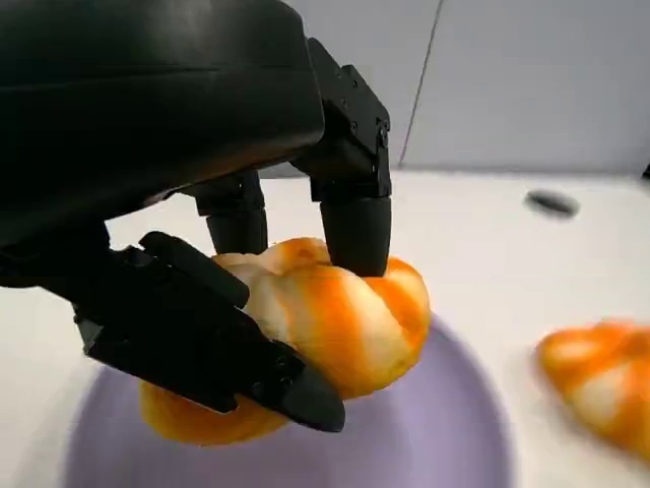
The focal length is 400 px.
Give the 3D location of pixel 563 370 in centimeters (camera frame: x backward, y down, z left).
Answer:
(-21.7, 6.9, -12.8)

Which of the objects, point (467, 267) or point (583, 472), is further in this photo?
point (467, 267)

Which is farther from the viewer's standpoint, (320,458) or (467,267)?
(467,267)

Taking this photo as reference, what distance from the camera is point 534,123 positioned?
0.411m

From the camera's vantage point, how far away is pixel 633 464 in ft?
0.651

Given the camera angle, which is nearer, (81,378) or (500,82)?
(81,378)

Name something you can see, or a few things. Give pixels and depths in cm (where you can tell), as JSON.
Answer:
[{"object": "bread", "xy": [335, 325]}, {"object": "plate", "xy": [457, 447], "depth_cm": 19.1}]

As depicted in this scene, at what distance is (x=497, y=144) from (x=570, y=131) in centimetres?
7.8

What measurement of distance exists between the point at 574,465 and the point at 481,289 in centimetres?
12.8

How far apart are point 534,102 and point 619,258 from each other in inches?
6.73

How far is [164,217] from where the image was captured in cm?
33.3

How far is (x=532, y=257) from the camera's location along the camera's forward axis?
1.092ft

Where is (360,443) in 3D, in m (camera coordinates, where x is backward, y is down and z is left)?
(-0.191, 0.095, -0.014)

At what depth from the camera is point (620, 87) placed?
0.392 metres

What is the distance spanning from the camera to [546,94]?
0.392 metres

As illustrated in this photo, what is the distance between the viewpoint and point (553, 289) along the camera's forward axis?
0.992 ft

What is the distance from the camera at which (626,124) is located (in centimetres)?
41.8

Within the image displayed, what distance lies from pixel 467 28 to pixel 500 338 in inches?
10.63
